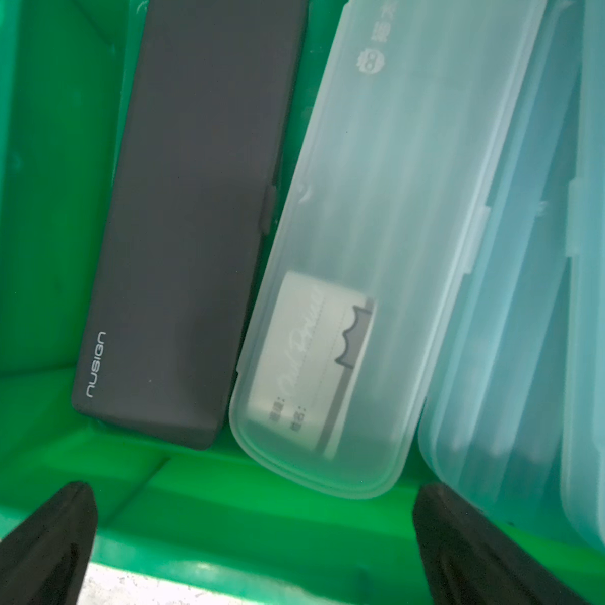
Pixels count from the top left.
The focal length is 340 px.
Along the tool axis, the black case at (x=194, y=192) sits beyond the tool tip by 3.4 in.
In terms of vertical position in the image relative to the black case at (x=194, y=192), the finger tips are further down.
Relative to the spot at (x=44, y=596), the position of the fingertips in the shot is higher.
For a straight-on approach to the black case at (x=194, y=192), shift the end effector 1.0 in to the left and 2.5 in up.
